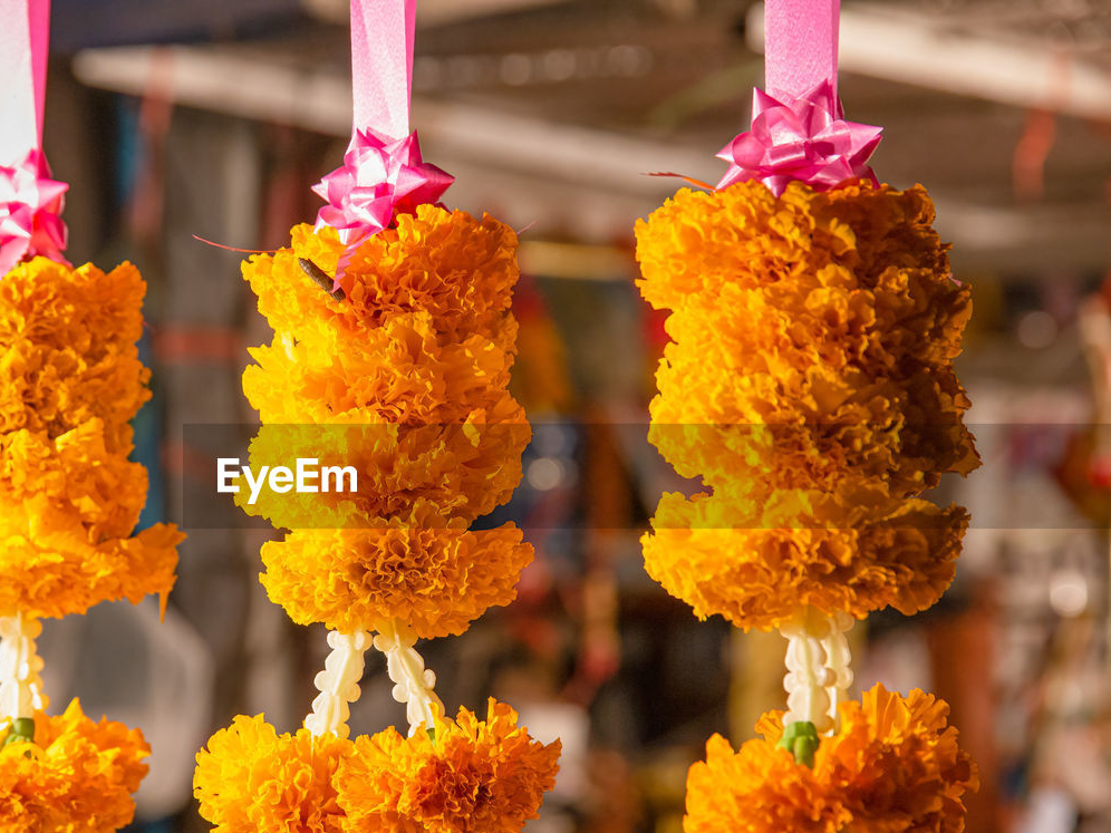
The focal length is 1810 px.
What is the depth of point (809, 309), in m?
0.429
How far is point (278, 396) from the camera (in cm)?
44.4
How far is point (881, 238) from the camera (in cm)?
43.6
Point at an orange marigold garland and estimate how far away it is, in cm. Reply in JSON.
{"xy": [383, 553], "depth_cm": 43.4}
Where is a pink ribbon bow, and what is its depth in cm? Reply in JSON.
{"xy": [800, 143], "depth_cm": 44.0}
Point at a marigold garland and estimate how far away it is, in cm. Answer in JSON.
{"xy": [813, 502], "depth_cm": 43.1}
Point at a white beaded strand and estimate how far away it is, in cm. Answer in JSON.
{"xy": [337, 683], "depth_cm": 45.4}
